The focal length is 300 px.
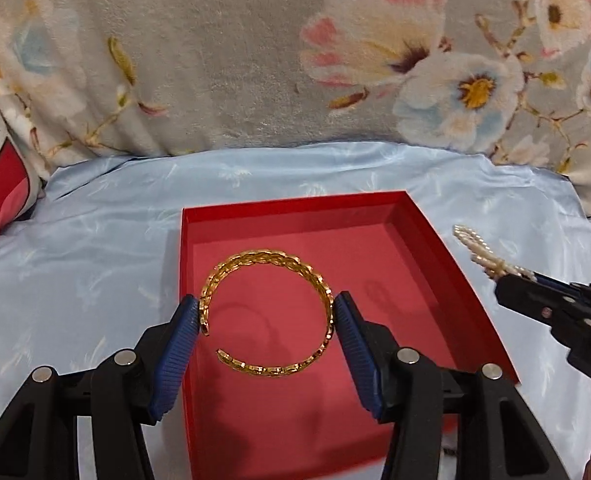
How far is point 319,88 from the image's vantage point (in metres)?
0.345

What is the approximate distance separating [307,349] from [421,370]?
17.7cm

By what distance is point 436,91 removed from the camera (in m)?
0.347

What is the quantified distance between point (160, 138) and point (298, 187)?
0.679 feet

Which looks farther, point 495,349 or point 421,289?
point 421,289

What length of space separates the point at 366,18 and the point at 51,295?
1.492ft

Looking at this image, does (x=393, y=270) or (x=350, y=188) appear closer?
(x=393, y=270)

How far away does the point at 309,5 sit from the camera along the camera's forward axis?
0.251 metres

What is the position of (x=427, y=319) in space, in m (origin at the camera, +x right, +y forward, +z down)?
(0.130, 0.267, 0.079)

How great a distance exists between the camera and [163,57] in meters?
0.279

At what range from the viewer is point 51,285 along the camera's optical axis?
235 millimetres

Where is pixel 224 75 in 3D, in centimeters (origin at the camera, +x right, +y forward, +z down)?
(-8.3, 31.6, -19.8)

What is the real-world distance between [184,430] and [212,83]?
365mm

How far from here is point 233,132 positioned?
1.281ft

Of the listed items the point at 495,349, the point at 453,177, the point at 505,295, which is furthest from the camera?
the point at 453,177

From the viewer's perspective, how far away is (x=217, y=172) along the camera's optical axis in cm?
37.0

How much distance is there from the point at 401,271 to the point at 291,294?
121mm

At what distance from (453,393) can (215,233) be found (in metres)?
0.269

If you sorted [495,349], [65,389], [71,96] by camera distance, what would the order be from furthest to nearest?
[71,96]
[495,349]
[65,389]

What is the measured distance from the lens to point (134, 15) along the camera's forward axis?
0.226 metres

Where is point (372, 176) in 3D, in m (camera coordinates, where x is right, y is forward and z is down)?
(0.102, 0.379, -0.082)

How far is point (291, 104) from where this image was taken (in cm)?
36.3

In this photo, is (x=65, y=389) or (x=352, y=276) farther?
(x=352, y=276)
